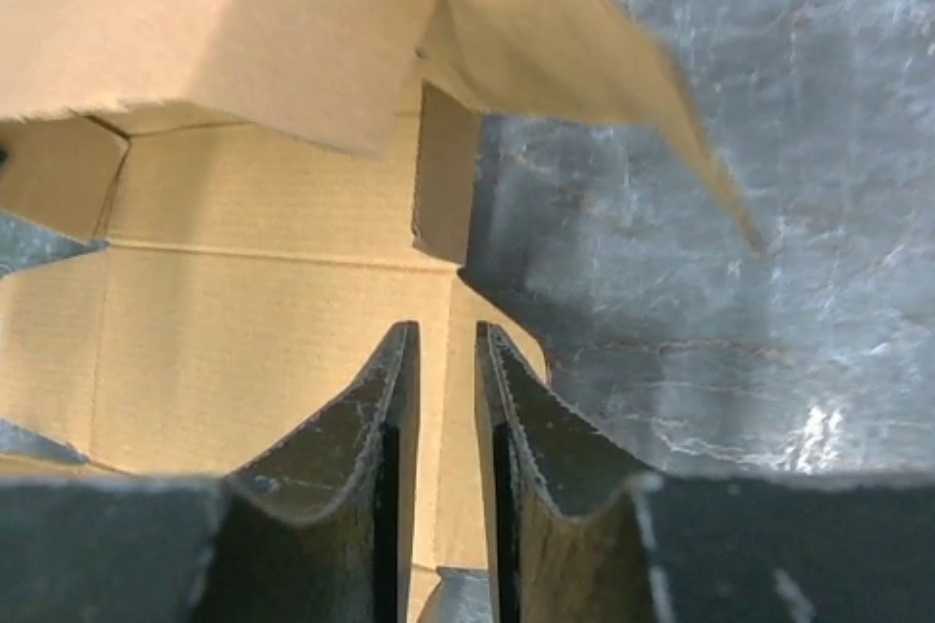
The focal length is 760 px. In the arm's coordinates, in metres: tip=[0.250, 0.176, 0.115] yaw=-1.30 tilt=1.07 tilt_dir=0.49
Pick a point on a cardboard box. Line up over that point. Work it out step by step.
Cardboard box: pixel (247, 103)
Spot straight below the gripper: (565, 345)
Offset right in the picture ≈ -0.031 m
Offset up in the picture ≈ 0.045 m
Picture right, in the arm's axes = (cos(yaw), sin(yaw)) = (cos(-1.30), sin(-1.30)) = (0.267, -0.964)
Picture up, in the arm's axes = (-sin(yaw), cos(yaw)) = (0.964, 0.267)
Move = offset right × picture right + offset up × picture up = -0.031 × (0.267, -0.964) + 0.045 × (0.964, 0.267) = (0.035, 0.042) m
Target = tip + move = (0.250, 0.176) + (0.035, 0.042) = (0.285, 0.218) m
Length of the move = √(0.035² + 0.042²) = 0.055 m
Lined up before moving (within 0.02 m)? 0.055 ≥ 0.02, so no
